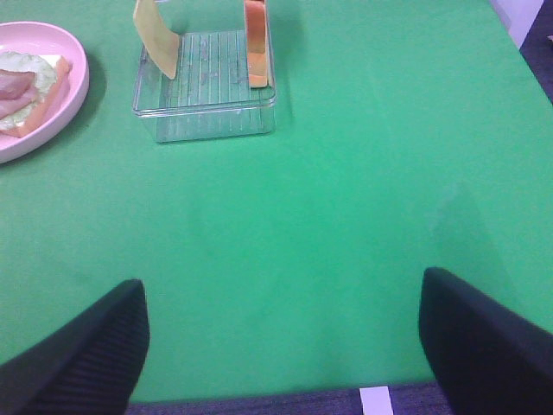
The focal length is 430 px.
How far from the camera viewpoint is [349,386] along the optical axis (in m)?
0.303

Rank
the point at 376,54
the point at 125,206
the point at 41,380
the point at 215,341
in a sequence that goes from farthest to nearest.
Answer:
the point at 376,54
the point at 125,206
the point at 215,341
the point at 41,380

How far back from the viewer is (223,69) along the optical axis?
1.620 feet

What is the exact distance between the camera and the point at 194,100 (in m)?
0.468

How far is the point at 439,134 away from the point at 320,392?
10.42 inches

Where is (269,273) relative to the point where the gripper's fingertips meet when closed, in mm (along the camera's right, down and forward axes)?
(-6, 36, 232)

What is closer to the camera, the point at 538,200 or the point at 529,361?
the point at 529,361

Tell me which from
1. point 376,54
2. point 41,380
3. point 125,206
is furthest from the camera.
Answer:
point 376,54

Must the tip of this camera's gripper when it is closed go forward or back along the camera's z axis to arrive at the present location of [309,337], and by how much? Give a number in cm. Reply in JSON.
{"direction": "forward", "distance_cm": 20.3}

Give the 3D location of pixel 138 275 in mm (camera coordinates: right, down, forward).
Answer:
(-114, 69, 358)

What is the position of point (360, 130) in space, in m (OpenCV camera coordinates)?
(0.084, -0.062, 0.434)

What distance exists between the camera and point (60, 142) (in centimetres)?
44.4

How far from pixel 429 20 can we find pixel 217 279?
401mm

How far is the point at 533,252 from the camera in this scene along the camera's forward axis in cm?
35.1

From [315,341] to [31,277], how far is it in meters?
0.239

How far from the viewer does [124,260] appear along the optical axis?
14.40 inches

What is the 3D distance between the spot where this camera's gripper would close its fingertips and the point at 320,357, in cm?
21.6

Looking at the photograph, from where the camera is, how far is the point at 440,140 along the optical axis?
0.421m

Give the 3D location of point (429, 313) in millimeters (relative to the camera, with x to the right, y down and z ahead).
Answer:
(40, 32, 115)

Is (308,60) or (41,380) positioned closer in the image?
(41,380)

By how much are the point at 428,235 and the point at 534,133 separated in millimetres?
161

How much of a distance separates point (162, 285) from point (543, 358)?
31.3 cm

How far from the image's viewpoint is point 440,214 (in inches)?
14.76

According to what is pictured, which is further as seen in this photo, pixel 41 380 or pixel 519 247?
pixel 519 247

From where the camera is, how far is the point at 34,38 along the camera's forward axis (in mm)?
513

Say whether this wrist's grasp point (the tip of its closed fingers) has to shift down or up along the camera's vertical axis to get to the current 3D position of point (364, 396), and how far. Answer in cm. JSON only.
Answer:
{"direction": "down", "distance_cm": 11.0}

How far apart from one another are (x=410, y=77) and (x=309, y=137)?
13.8cm
